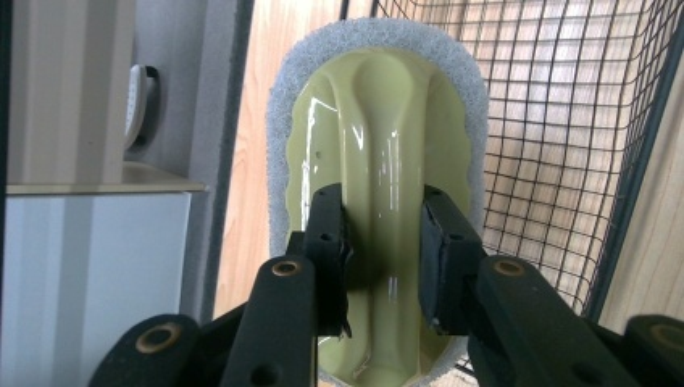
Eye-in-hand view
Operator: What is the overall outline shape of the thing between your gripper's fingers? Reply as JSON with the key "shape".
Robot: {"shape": "oval"}
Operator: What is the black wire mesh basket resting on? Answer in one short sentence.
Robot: The black wire mesh basket is resting on a light wood-grain surface.
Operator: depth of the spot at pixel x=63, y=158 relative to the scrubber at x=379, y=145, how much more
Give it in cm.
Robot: 99.6 cm
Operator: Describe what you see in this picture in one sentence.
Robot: My black gripper fingers are around the green handle of a scrubber with a grey sponge-like pad, above a light wood-grain surface with a black wire mesh basket on it.
